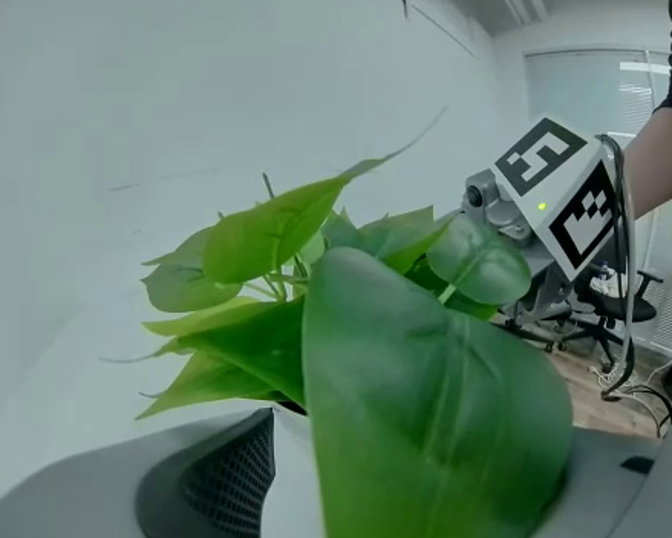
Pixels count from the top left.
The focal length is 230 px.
how far behind the surface at (302, 146), depth-wise, is the surface at (420, 198)?
=> 42.0 cm
how far behind the surface at (351, 163), depth-wise, is the surface at (404, 201)?
=> 21.7 cm
how far behind the surface at (280, 135), depth-wise, is the surface at (369, 209)?
=> 28.0 cm
What's the distance from my viewpoint to the surface at (378, 123)?
=> 98.4 cm
Can you estimate how far the surface at (369, 209) is from the surface at (280, 135)?
=> 48.4 cm
